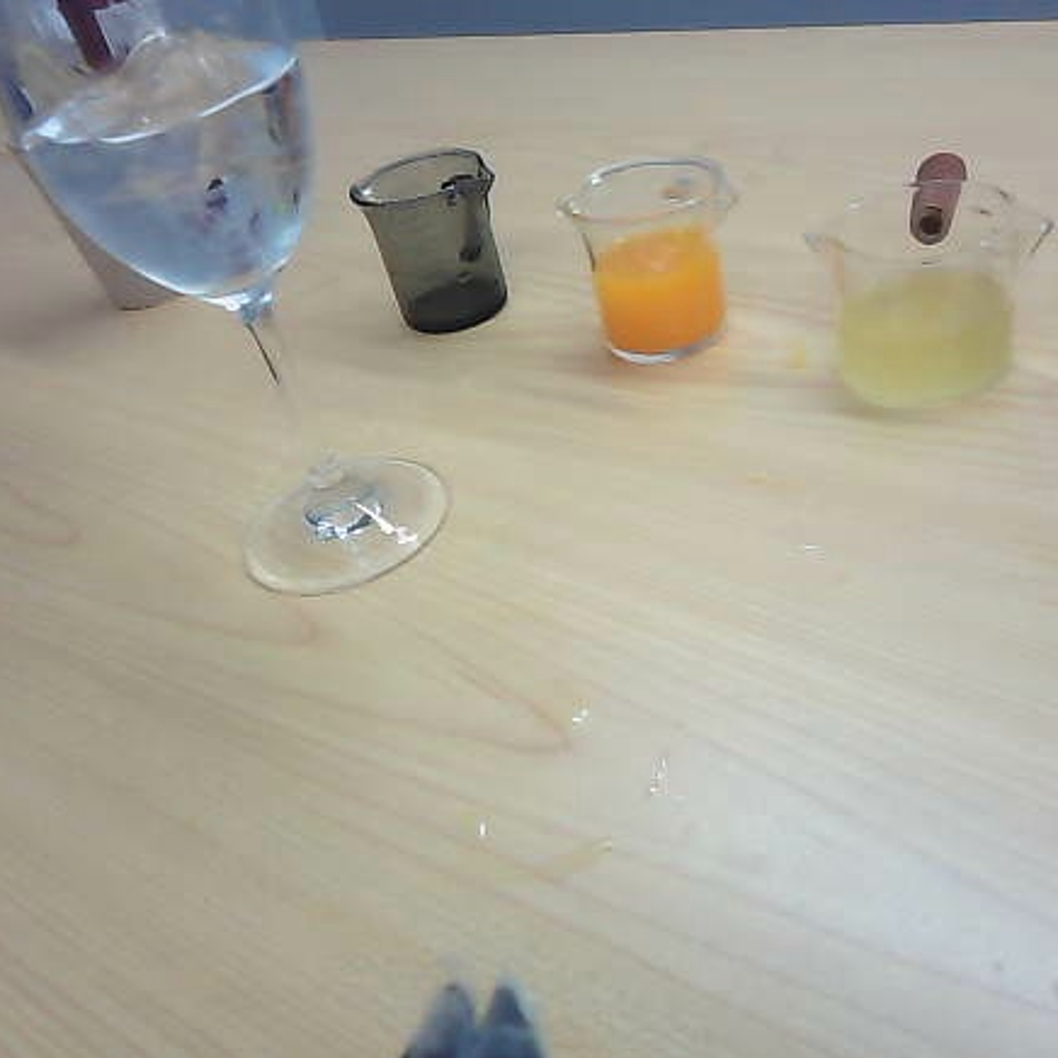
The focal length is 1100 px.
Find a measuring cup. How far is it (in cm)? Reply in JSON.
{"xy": [925, 297], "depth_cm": 37.2}
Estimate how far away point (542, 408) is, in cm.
42.9
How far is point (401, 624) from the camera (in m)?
0.347
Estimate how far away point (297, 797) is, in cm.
30.1
